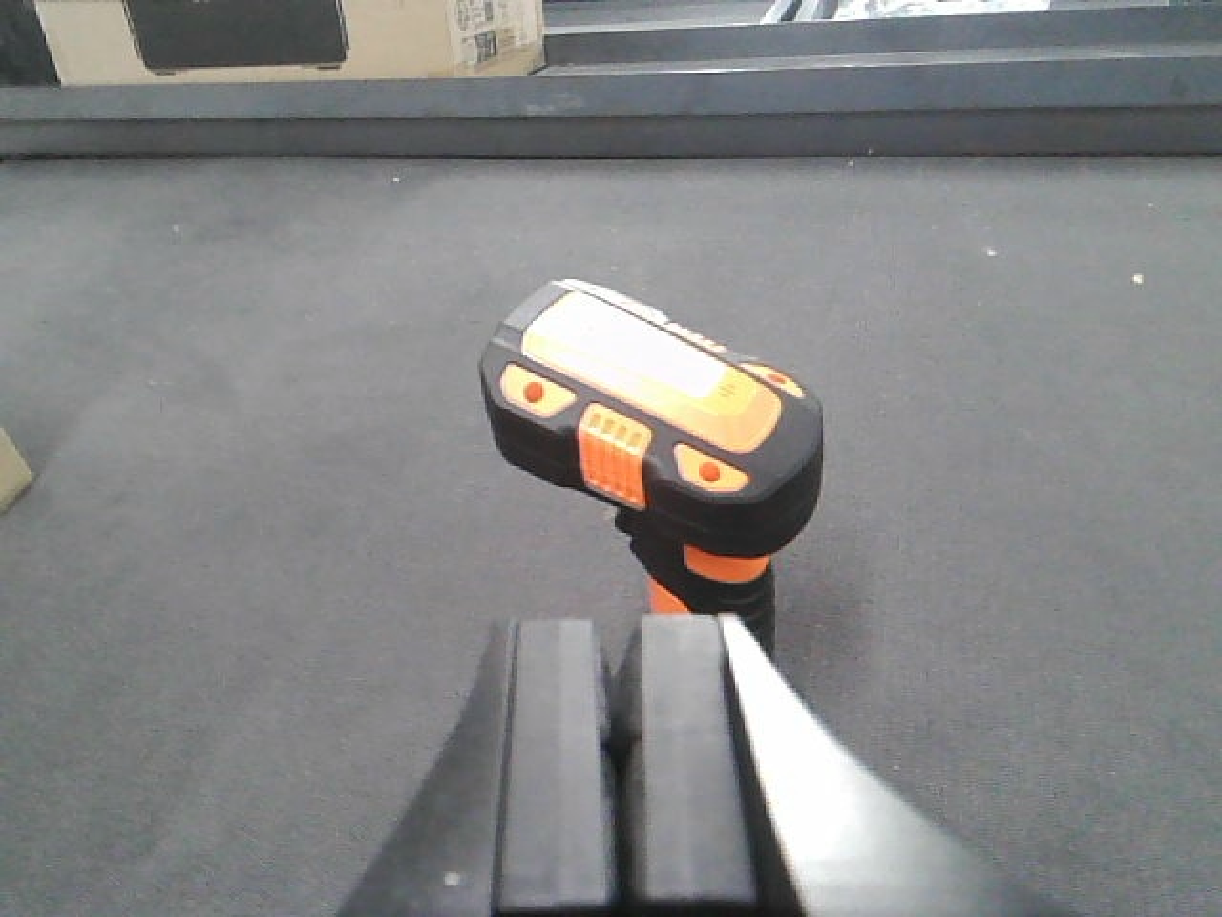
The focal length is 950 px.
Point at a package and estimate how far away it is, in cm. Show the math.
Pixel: (104, 42)
Edge pixels: (48, 42), (541, 42)
Size in the image = 541 - 48 = 493 px
Physical size: about 52.2 cm
Depth = focal length * physical size / size in the image = 950 * 52.2 / 493 = 100.6 cm
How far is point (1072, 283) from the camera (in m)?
0.621
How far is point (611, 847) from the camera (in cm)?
8.2
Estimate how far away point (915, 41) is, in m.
1.004
